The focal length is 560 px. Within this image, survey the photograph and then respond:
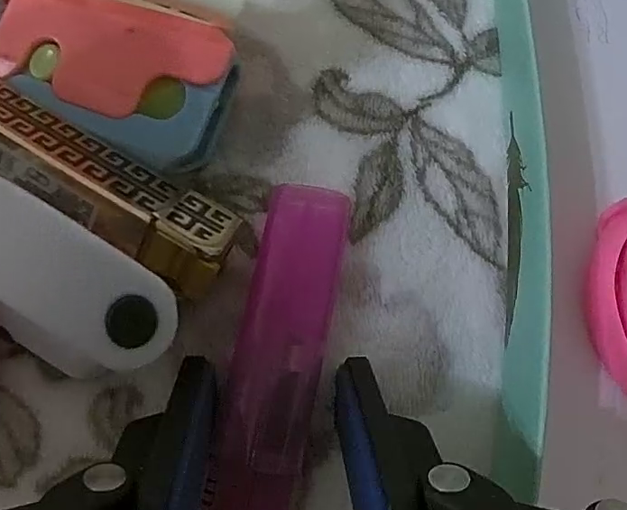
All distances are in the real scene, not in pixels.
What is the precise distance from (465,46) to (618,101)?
0.05m

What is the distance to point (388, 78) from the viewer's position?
151mm

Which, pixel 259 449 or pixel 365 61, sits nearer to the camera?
pixel 259 449

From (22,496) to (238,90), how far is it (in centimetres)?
12.0

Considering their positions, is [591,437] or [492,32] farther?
[492,32]

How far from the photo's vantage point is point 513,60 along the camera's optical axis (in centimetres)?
14.1

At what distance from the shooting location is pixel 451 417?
0.405ft

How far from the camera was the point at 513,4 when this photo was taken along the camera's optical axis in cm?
13.8

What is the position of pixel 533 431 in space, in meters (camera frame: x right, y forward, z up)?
(0.042, 0.097, -0.034)

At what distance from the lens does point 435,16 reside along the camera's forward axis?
0.16 meters

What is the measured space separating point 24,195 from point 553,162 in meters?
0.13

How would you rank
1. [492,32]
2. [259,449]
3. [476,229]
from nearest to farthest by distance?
[259,449] → [476,229] → [492,32]

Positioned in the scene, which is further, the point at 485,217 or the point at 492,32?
the point at 492,32

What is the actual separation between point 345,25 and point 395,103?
3.1 centimetres

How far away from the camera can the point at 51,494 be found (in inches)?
2.81

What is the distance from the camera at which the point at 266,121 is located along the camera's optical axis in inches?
5.70

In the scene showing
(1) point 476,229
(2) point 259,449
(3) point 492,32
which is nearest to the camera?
(2) point 259,449

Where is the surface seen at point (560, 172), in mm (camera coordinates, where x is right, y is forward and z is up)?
(69, 143, 22)

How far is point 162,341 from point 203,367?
0.71 inches

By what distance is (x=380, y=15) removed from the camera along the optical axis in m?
0.16

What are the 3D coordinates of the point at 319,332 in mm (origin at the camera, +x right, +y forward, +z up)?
(1, 120, -17)

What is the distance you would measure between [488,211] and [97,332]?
0.10 m

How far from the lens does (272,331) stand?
11.8 centimetres
